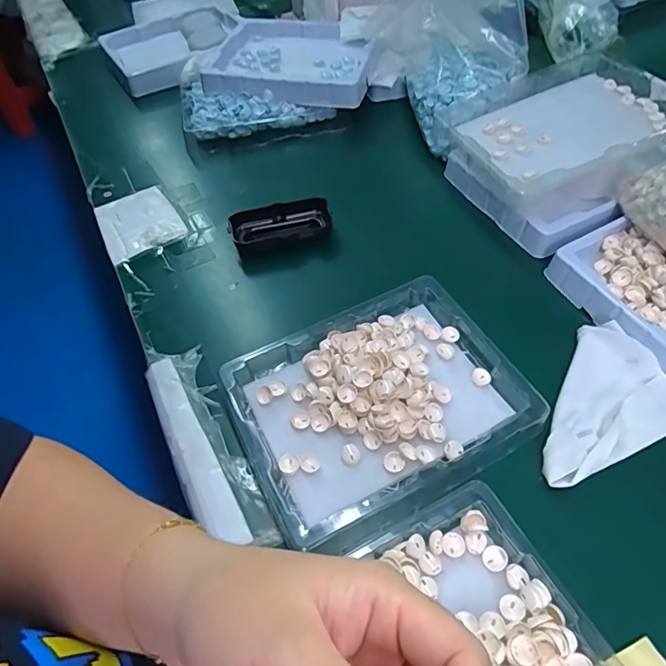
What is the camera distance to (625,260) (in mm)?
474

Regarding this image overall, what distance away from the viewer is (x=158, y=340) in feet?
1.56

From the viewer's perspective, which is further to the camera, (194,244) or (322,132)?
(322,132)

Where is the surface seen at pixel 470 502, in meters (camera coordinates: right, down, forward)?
(0.095, 0.118, 0.344)

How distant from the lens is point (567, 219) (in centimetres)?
51.0

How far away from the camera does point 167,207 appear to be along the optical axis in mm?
592

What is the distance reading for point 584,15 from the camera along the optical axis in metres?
0.69

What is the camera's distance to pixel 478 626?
0.31m

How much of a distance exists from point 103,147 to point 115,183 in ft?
0.34

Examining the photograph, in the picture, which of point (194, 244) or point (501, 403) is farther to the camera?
point (194, 244)

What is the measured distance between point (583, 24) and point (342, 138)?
1.261ft

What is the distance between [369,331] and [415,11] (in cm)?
49.0

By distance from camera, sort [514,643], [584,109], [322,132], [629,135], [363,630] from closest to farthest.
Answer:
[363,630], [514,643], [629,135], [584,109], [322,132]

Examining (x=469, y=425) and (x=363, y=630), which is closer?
(x=363, y=630)

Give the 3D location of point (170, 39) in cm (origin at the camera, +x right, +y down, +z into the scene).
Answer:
(-28.6, -51.8, 87.3)

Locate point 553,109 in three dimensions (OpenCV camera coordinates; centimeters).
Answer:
(24.3, -24.6, 54.6)

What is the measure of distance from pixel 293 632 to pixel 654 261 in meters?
0.46

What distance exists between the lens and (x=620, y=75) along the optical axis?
1.796ft

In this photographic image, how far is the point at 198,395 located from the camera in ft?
1.43

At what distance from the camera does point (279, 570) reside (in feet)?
0.58

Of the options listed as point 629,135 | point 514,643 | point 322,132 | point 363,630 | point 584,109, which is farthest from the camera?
point 322,132

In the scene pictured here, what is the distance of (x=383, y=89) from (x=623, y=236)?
0.38m

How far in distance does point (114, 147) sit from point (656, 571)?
0.78m
